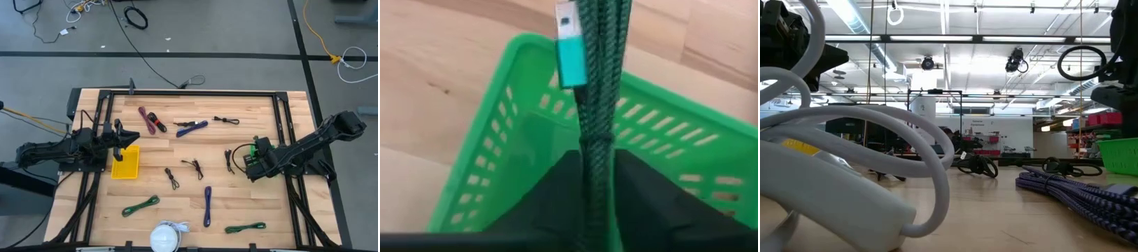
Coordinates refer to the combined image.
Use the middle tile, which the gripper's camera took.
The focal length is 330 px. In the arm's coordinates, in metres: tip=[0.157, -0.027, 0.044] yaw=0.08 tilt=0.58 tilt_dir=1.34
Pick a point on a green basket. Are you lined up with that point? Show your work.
Green basket: pixel (692, 161)
Where the gripper would land: (563, 165)
Gap right in the image ≈ 0.056 m
Gap up in the image ≈ 0.002 m
Image right, in the arm's axes = (cos(yaw), sin(yaw)) = (cos(0.08), sin(0.08)) = (0.997, 0.080)
Image up, in the arm's axes = (-sin(yaw), cos(yaw)) = (-0.080, 0.997)
Move = gap right · image right + gap up · image up = 0.056 · (0.997, 0.080) + 0.002 · (-0.080, 0.997) = (0.056, 0.006) m
New position = tip + move = (0.157, -0.027) + (0.056, 0.006) = (0.213, -0.021) m
Length of the move = √(0.056² + 0.006²) = 0.056 m
Lined up (within 0.02 m)? 0.056 ≥ 0.02, so no
